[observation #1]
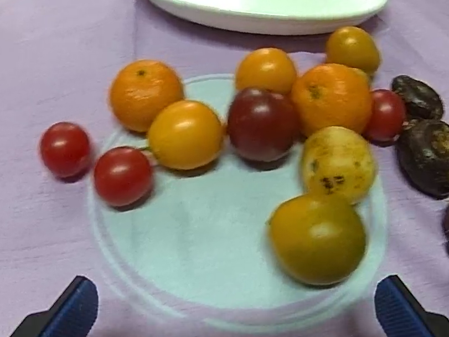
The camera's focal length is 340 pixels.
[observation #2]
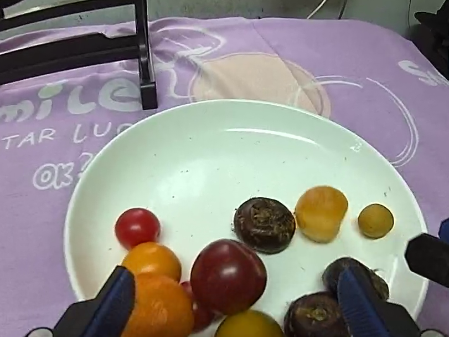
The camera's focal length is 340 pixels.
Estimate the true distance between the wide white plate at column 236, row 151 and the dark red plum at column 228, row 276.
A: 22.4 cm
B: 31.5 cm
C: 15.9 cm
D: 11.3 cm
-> C: 15.9 cm
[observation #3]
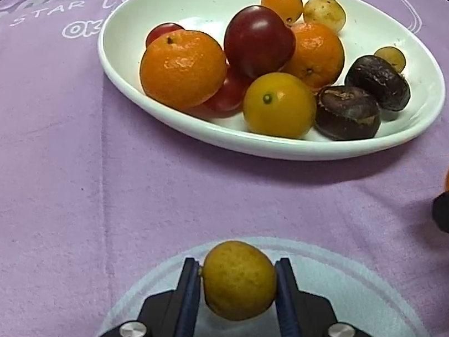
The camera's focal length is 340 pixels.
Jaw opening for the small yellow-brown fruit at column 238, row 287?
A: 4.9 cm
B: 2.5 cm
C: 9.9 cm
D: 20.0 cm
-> B: 2.5 cm
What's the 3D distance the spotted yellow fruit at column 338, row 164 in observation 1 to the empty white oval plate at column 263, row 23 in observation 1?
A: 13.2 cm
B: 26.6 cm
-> A: 13.2 cm
